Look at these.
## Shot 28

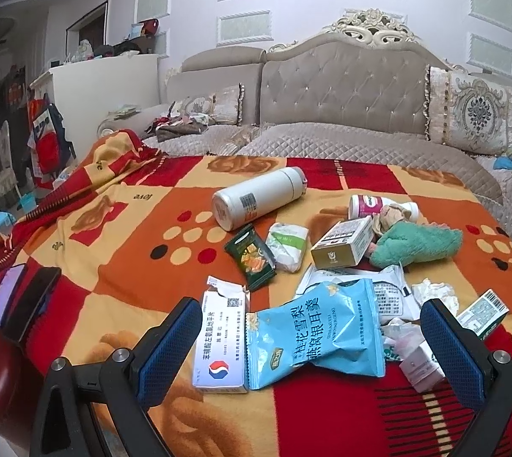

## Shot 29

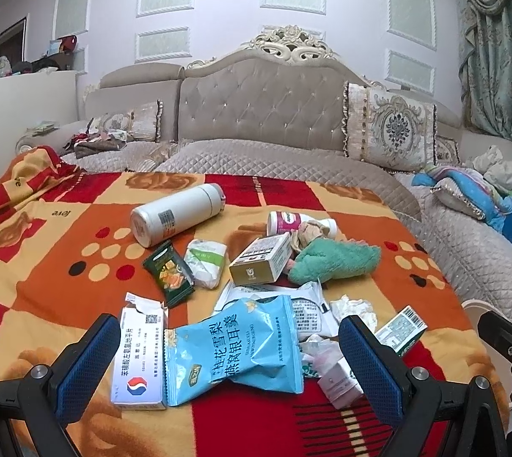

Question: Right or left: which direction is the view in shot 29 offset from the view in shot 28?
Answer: right

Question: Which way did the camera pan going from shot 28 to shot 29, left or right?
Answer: right

